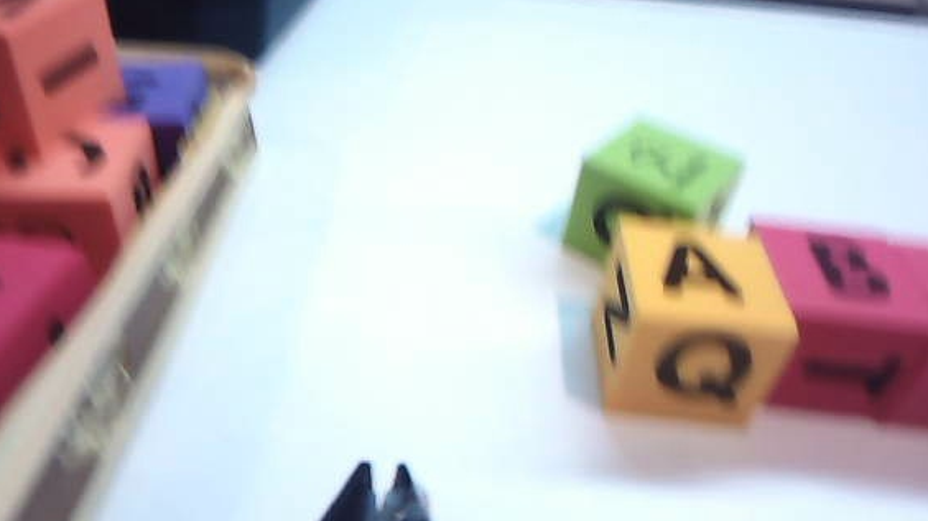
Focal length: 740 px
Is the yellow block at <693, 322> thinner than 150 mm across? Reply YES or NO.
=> YES
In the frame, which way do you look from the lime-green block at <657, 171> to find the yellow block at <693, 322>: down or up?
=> down
